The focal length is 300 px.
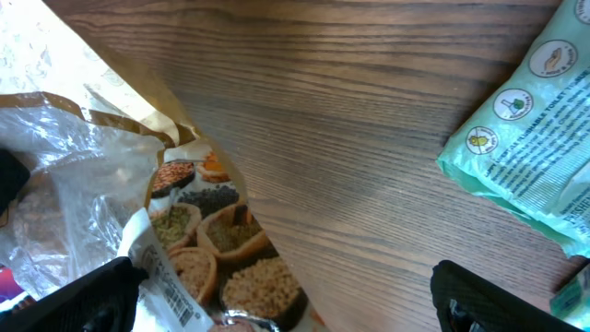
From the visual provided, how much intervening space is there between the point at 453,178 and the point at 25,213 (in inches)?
7.59

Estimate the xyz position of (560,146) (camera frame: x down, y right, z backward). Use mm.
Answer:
(-7, 104, -115)

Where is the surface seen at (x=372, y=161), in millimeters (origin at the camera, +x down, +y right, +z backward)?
(-2, 52, -193)

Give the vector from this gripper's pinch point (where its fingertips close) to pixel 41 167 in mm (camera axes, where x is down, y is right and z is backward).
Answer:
(-34, -102, -26)

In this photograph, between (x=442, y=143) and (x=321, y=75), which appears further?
(x=321, y=75)

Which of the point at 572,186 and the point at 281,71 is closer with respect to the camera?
the point at 572,186

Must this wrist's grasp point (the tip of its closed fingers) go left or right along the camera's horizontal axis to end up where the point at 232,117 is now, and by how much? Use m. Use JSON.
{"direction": "left", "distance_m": 0.050}

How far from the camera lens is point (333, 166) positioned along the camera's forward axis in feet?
0.702

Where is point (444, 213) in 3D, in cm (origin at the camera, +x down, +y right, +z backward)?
(3.0, 9.3, -18.1)

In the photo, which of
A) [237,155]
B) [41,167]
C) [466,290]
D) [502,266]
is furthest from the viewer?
[237,155]

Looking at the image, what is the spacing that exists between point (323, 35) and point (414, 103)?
2.56 inches

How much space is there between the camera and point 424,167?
0.574 feet

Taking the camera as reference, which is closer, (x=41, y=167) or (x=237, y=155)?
(x=41, y=167)

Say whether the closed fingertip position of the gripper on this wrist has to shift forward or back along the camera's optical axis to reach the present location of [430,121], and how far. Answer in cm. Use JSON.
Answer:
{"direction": "forward", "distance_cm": 6.6}

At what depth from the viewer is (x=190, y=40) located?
23.8 centimetres

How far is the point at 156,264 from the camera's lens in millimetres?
88

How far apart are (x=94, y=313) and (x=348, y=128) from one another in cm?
15.8

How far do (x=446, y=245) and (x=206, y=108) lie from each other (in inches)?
8.51

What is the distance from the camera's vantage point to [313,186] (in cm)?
23.5

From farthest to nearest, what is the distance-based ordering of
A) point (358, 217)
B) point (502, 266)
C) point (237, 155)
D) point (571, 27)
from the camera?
1. point (237, 155)
2. point (358, 217)
3. point (502, 266)
4. point (571, 27)

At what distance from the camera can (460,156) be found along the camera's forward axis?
0.462ft

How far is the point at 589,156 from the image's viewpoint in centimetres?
11.3

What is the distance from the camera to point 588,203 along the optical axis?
118mm

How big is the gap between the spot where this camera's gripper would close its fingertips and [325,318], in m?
0.261

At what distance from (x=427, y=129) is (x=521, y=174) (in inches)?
1.96

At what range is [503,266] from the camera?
0.175 meters

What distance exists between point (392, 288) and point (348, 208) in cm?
7.7
